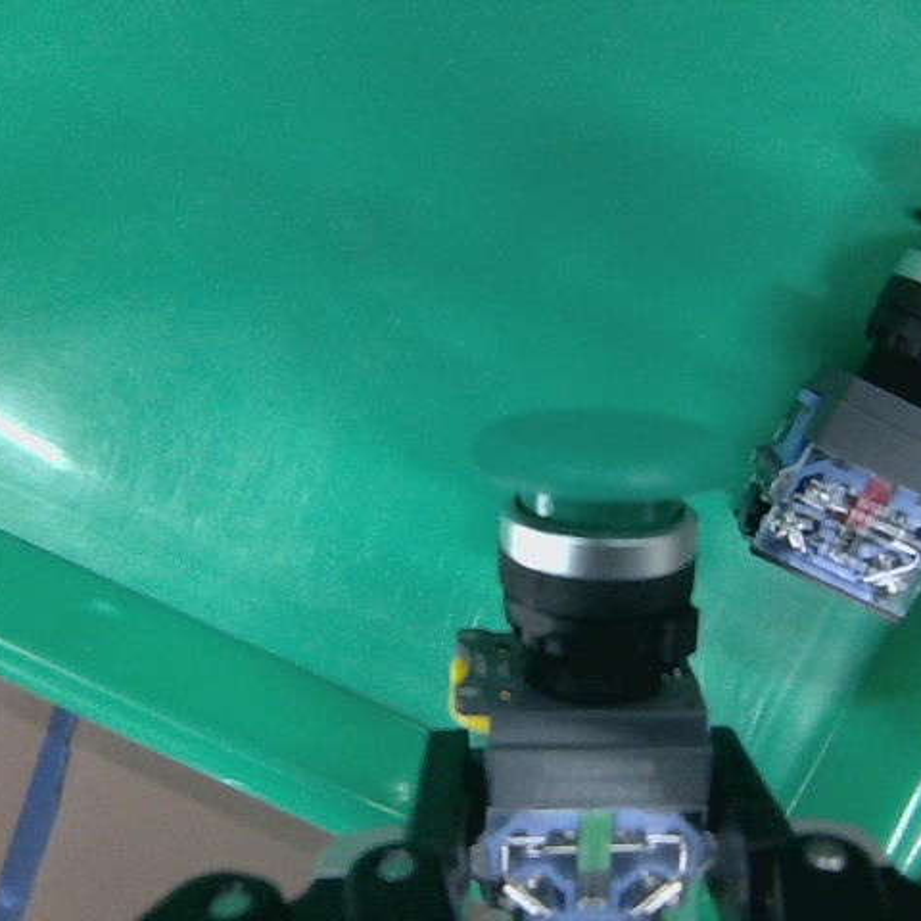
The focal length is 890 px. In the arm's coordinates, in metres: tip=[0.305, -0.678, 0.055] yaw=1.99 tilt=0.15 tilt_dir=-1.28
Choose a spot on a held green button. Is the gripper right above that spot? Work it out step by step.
Held green button: pixel (591, 547)
Spot straight below the gripper: (597, 680)
Offset right in the image ≈ 0.005 m
Offset up in the image ≈ 0.047 m
Image right, in the arm's axes = (cos(yaw), sin(yaw)) = (cos(1.99), sin(1.99)) = (-0.407, 0.913)
Image up, in the arm's axes = (-sin(yaw), cos(yaw)) = (-0.913, -0.407)
Move = offset right * image right + offset up * image up = 0.005 * (-0.407, 0.913) + 0.047 * (-0.913, -0.407) = (-0.045, -0.015) m
Goal = tip + move = (0.305, -0.678) + (-0.045, -0.015) = (0.260, -0.693) m
Length of the move = sqrt((-0.045)^2 + (-0.015)^2) = 0.047 m
Lined up (within 0.02 m)? 0.047 >= 0.02, so no
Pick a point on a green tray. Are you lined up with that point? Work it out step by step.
Green tray: pixel (242, 269)
Spot straight below the gripper: (597, 680)
Offset right in the image ≈ -0.081 m
Offset up in the image ≈ 0.100 m
Image right, in the arm's axes = (cos(yaw), sin(yaw)) = (cos(1.99), sin(1.99)) = (-0.407, 0.913)
Image up, in the arm's axes = (-sin(yaw), cos(yaw)) = (-0.913, -0.407)
Move = offset right * image right + offset up * image up = -0.081 * (-0.407, 0.913) + 0.100 * (-0.913, -0.407) = (-0.058, -0.115) m
Goal = tip + move = (0.305, -0.678) + (-0.058, -0.115) = (0.247, -0.793) m
Length of the move = sqrt((-0.058)^2 + (-0.115)^2) = 0.129 m
Lined up (within 0.02 m)? 0.129 >= 0.02, so no
